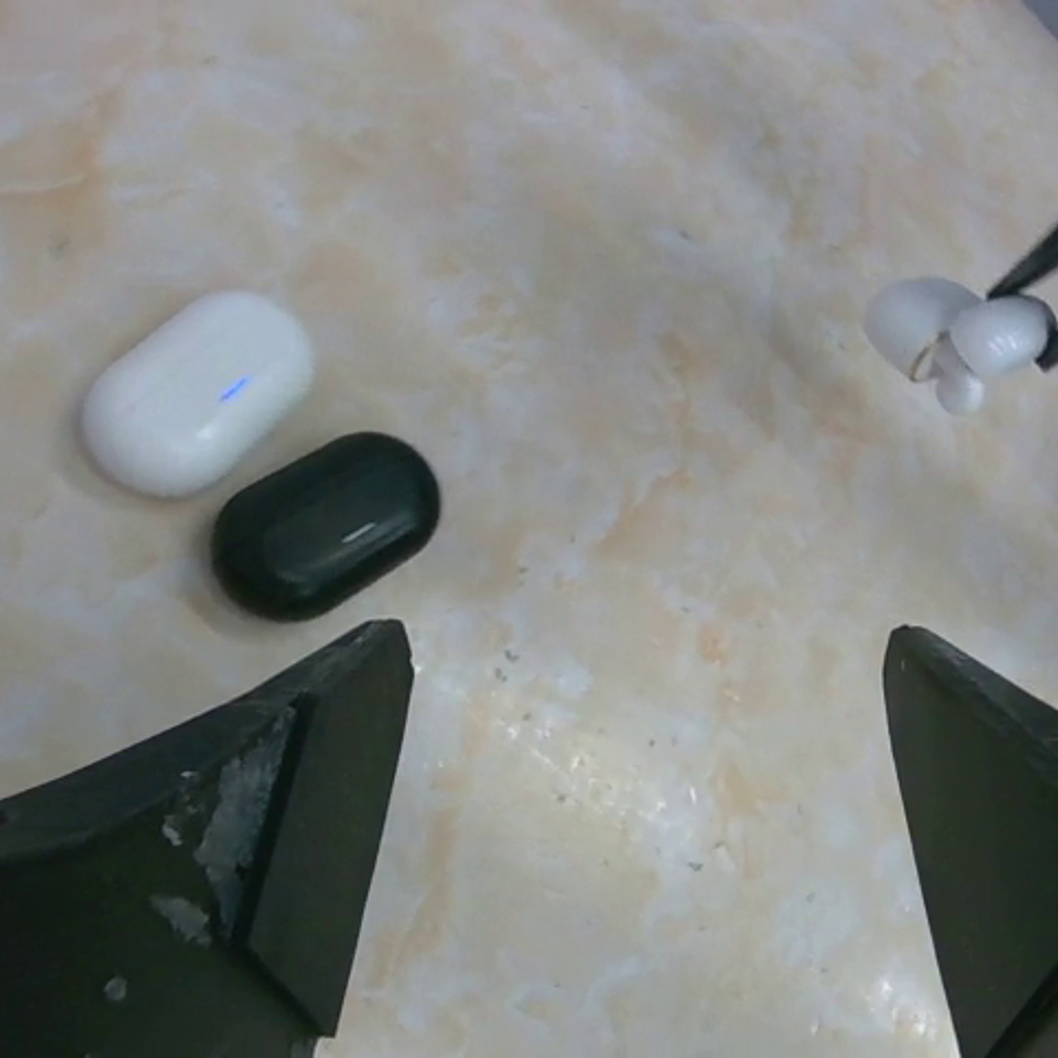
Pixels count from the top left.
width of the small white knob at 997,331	2 cm.
